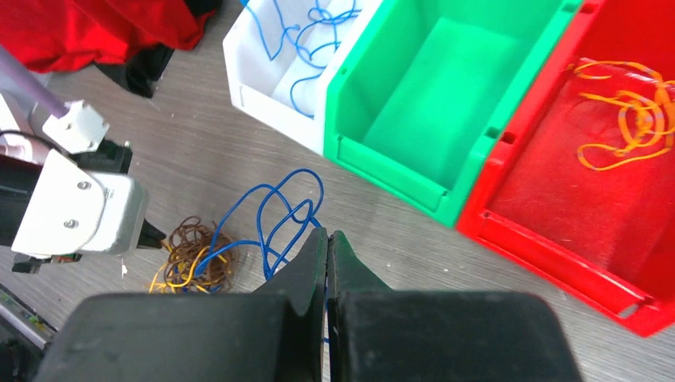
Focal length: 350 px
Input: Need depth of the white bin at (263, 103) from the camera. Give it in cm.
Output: 31.7 cm
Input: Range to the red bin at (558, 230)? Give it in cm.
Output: 24.1 cm
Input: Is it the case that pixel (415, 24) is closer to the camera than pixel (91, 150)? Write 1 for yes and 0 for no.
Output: 0
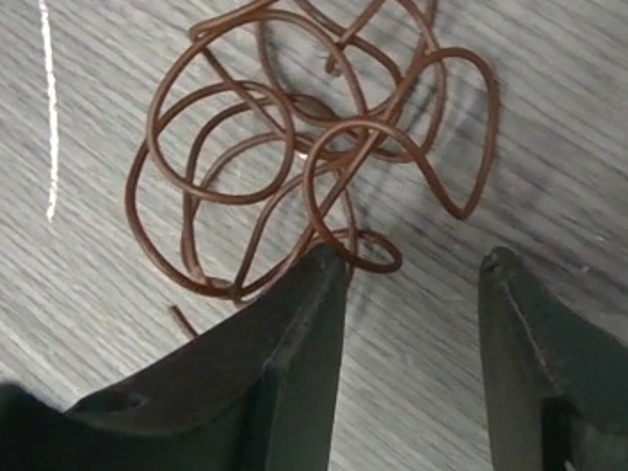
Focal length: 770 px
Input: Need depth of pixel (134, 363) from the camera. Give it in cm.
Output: 19.3 cm
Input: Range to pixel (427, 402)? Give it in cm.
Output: 16.1 cm
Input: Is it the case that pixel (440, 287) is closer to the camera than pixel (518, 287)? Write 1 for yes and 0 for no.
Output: 0
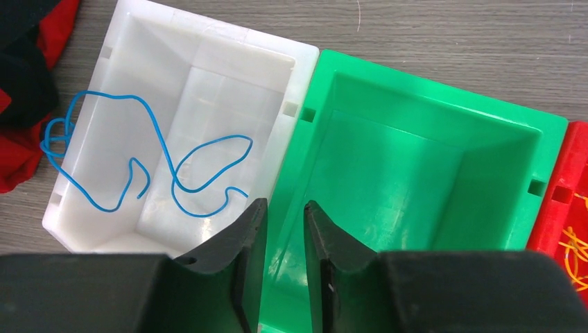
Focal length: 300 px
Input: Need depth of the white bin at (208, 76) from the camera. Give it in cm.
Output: 23.8 cm
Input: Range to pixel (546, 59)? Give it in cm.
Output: 21.0 cm
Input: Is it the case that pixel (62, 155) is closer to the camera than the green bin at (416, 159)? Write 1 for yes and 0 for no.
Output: 0
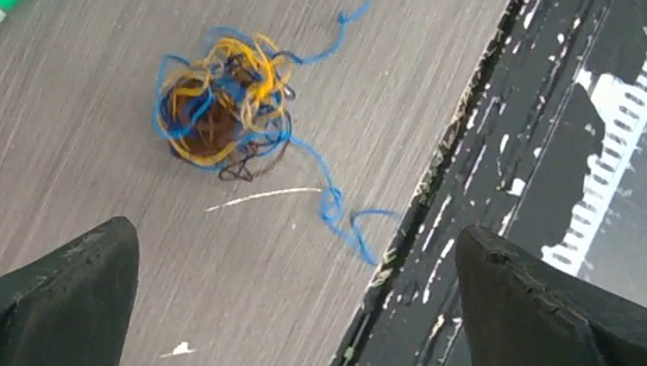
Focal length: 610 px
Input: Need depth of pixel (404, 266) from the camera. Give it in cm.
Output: 44.0 cm
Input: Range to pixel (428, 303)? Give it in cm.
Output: 44.4 cm
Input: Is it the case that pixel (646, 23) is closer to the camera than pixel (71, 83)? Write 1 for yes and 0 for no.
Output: 0
